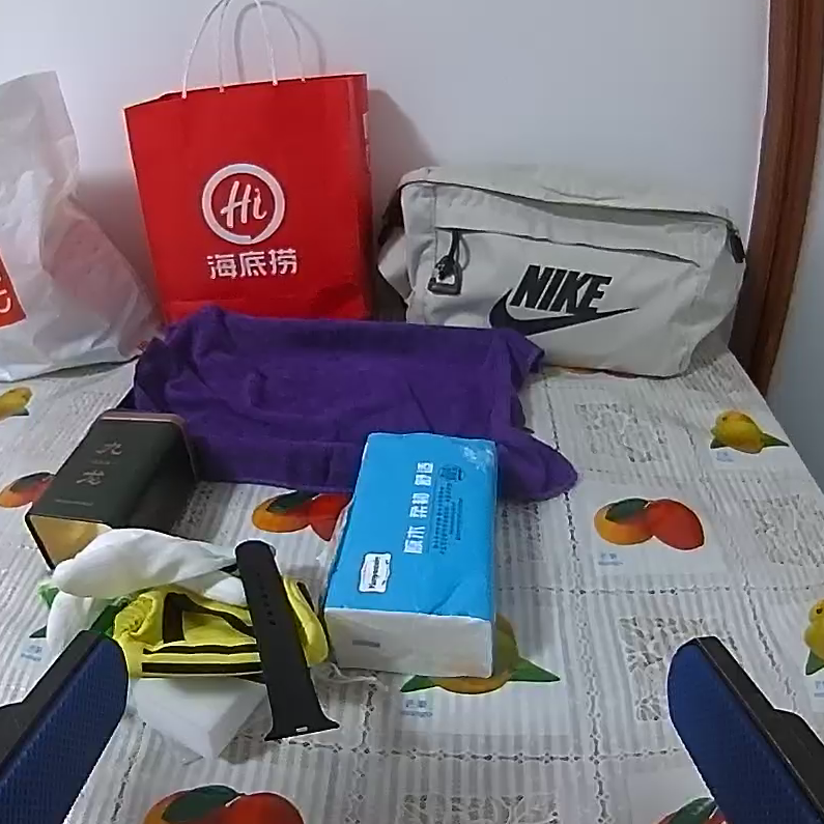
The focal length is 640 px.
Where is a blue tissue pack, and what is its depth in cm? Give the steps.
Pixel: (412, 580)
Opposite edges: (337, 552), (492, 556)
Apparent size = sqrt((492 - 337)^2 + (556 - 552)^2) = 155 px
Physical size ≈ 8.6 cm
Distance from the camera = focal length * physical size / apparent size = 640 * 8.6 / 155 = 35.5 cm
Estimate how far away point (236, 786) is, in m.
0.29
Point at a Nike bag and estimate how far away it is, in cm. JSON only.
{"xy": [613, 276], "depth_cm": 56.8}
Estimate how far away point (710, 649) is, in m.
0.10
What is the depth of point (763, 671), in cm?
32.7
